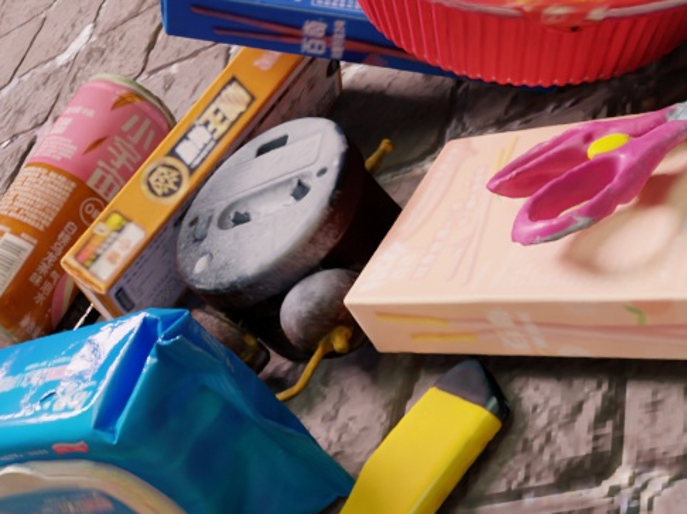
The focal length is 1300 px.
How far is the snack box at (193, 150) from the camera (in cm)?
55.6
